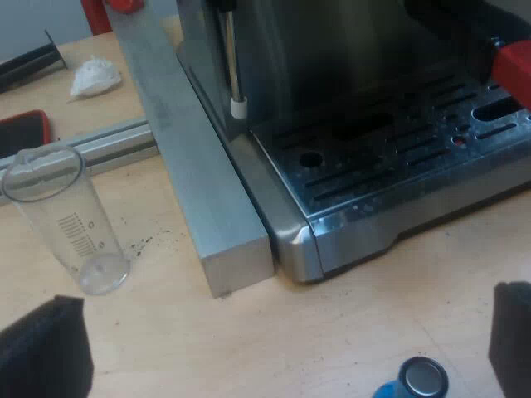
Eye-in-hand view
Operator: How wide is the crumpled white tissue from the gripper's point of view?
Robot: Just about 0.054m.
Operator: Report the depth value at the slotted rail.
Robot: It's 0.475m away.
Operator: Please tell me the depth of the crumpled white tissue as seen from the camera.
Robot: Close to 0.560m.
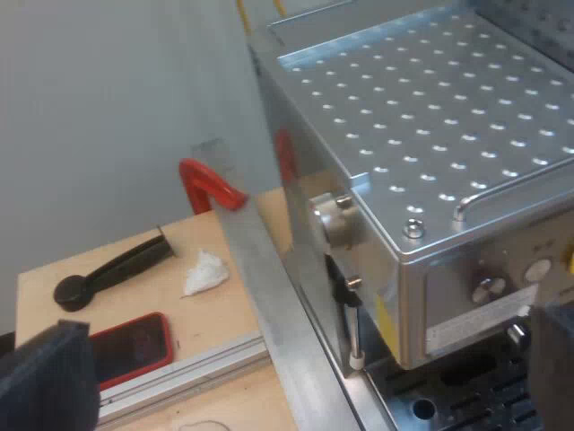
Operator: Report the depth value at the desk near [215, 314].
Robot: It's 0.647m away.
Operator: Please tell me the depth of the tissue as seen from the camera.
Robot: Close to 0.661m.
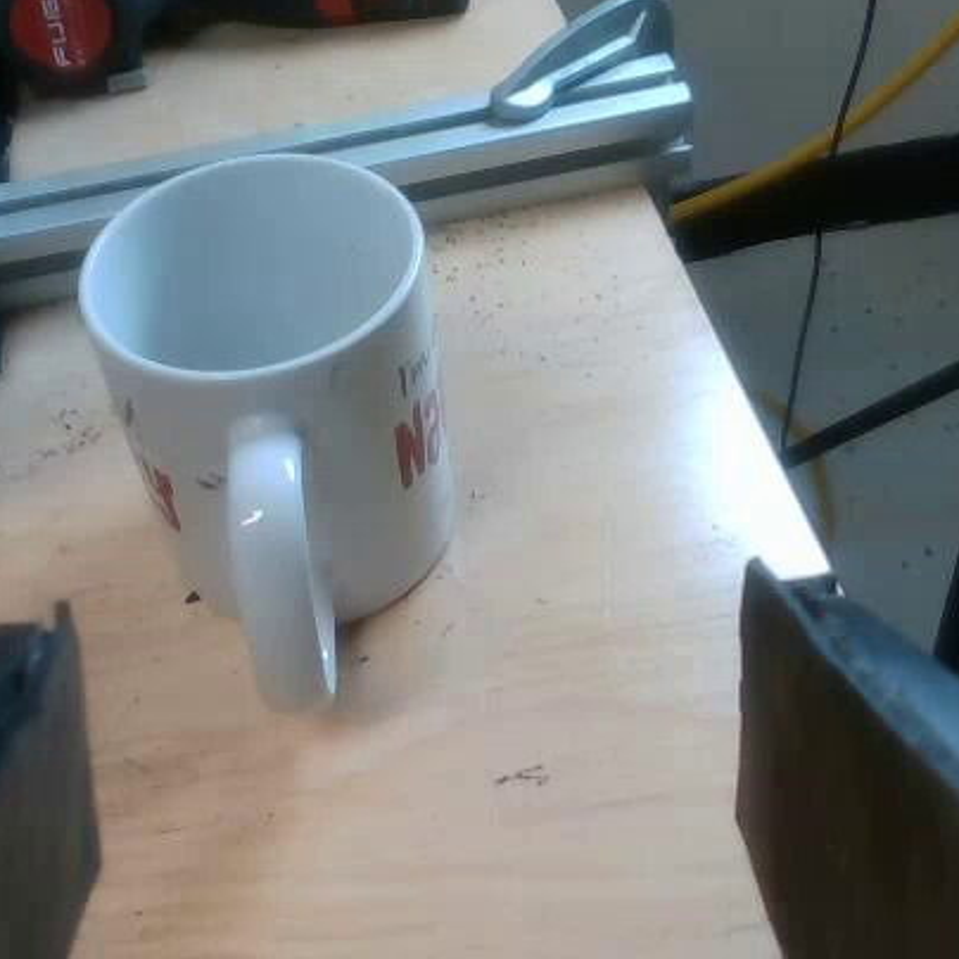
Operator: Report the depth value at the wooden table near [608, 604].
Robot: It's 0.372m away.
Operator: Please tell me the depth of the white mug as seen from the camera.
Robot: Close to 0.311m.
